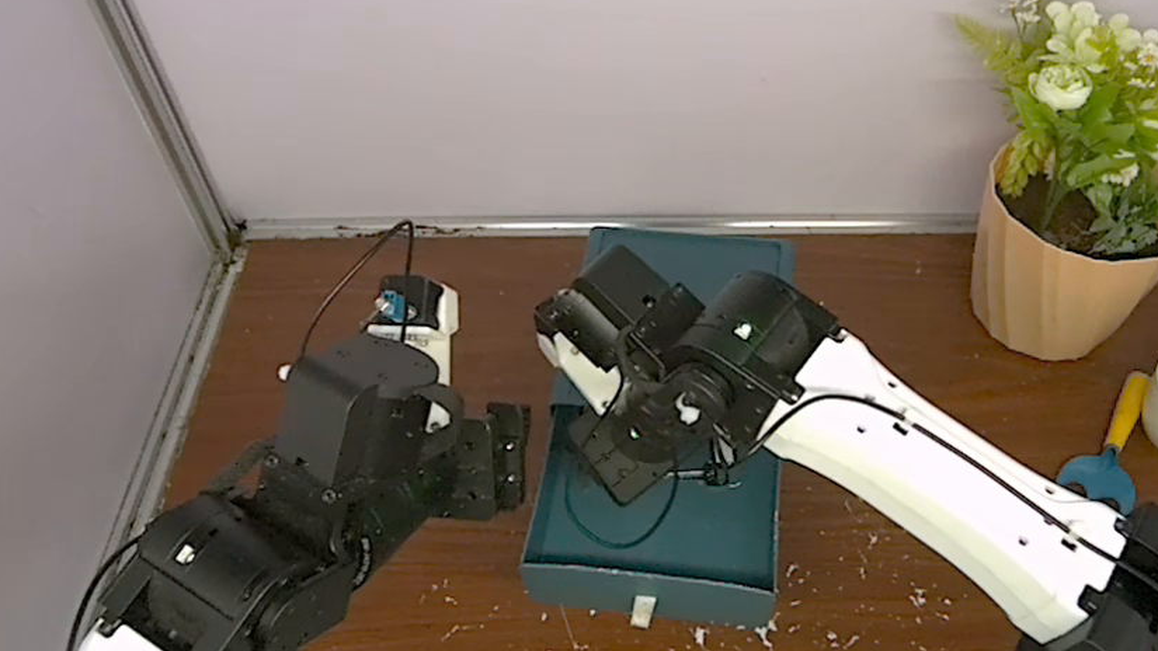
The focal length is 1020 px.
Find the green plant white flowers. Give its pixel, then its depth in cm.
(1099, 103), 91.4 cm
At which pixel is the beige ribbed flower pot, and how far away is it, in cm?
(1039, 299), 102.0 cm
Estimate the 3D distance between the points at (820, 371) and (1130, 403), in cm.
65.8
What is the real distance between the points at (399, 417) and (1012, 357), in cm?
80.9
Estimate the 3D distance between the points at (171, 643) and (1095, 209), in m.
0.92
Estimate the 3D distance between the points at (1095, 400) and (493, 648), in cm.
67.4
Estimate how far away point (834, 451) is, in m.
0.52
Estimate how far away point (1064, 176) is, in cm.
100.2
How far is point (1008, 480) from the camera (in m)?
0.51
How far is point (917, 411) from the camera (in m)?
0.52
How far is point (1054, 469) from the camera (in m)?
1.02
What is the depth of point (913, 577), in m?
0.95
